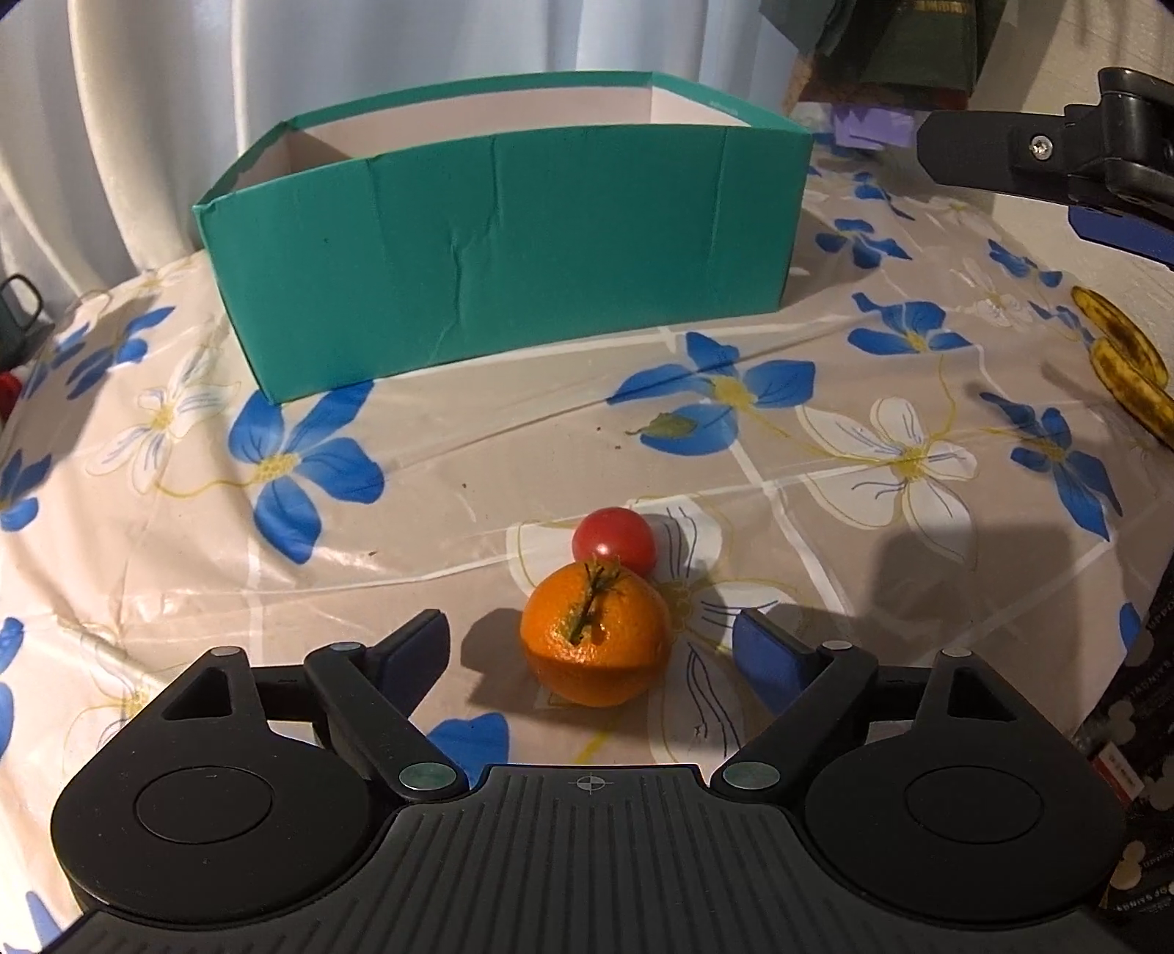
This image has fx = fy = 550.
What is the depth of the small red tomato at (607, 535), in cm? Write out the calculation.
True size ≈ 2.6 cm
Edges: (577, 527), (656, 548)
Size in the image = √((656 - 577)² + (548 - 527)²) = 82 px
Depth = focal length · true size / size in the image = 550 · 2.6 / 82 = 17.4 cm
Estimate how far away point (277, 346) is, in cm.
21.5
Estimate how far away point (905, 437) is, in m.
0.228
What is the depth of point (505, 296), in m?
0.236
